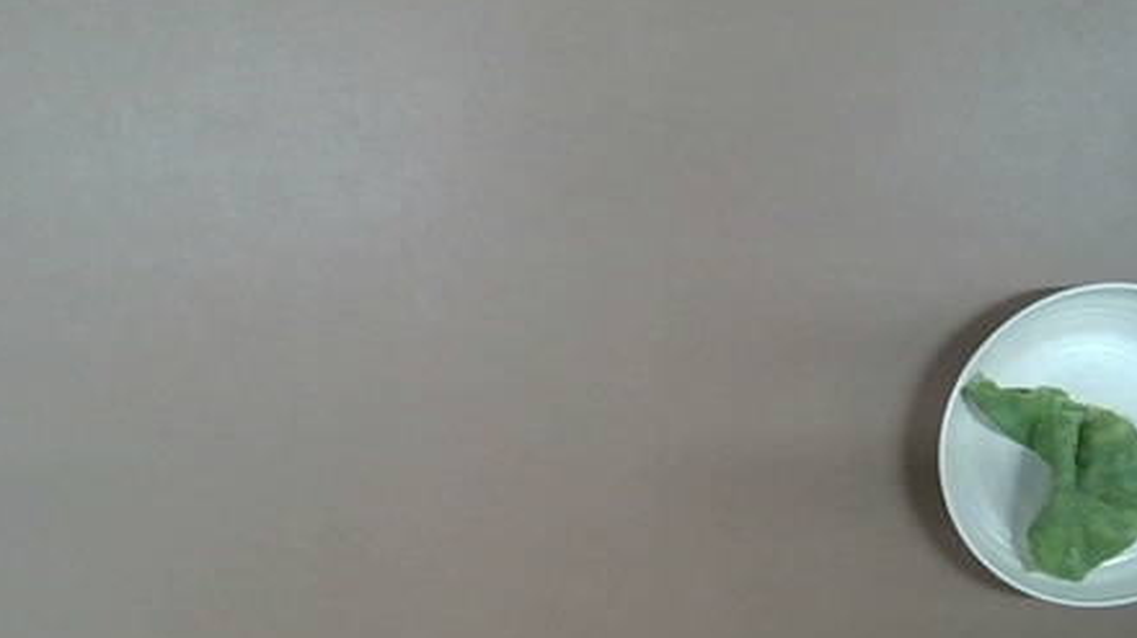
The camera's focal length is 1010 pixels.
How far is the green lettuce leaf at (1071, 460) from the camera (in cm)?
64.6
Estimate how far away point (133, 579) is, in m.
0.645
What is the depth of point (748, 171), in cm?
60.3
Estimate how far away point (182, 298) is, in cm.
62.1
